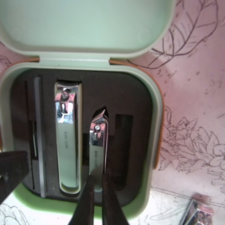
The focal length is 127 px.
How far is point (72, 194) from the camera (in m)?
0.103
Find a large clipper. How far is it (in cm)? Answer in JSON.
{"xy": [69, 140], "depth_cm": 9.0}
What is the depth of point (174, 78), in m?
0.088
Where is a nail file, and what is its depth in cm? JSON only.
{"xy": [39, 136], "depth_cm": 9.2}
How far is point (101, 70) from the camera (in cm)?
7.7
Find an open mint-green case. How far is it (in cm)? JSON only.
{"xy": [157, 116], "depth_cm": 7.6}
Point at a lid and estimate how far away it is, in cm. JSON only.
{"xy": [82, 25], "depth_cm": 8.1}
